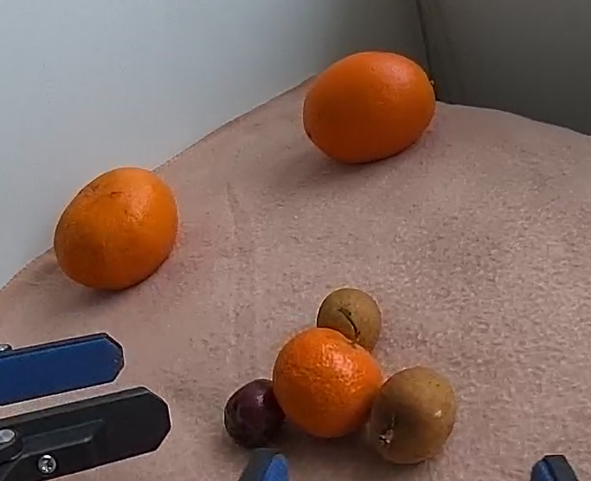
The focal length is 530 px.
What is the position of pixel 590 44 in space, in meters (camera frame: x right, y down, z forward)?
(0.220, -0.164, 0.355)

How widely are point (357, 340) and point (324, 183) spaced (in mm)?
132

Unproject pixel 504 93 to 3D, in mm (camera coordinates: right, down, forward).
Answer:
(186, -142, 456)

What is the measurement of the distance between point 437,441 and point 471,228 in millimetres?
114

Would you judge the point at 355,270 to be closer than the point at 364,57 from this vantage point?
Yes

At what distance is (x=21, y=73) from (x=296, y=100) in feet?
0.683

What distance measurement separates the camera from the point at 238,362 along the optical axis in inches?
8.38

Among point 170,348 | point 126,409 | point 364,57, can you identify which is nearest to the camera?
point 126,409

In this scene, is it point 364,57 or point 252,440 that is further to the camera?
point 364,57

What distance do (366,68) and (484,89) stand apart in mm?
242

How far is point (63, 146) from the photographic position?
0.325m

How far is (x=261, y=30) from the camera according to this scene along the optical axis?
39.5cm

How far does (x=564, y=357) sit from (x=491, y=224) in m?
0.079

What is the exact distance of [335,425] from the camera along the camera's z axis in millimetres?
158

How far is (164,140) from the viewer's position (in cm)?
37.3

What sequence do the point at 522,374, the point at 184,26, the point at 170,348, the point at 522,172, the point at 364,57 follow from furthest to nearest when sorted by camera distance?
1. the point at 184,26
2. the point at 364,57
3. the point at 522,172
4. the point at 170,348
5. the point at 522,374

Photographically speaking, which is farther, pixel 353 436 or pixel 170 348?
pixel 170 348

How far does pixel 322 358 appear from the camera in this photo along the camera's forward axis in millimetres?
165

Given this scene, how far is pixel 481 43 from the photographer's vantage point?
44.9cm

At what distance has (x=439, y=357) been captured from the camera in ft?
0.597

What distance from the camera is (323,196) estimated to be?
0.292m

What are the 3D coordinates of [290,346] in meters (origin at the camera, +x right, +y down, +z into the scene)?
(-0.002, 0.034, 0.174)

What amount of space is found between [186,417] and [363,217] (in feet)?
0.421
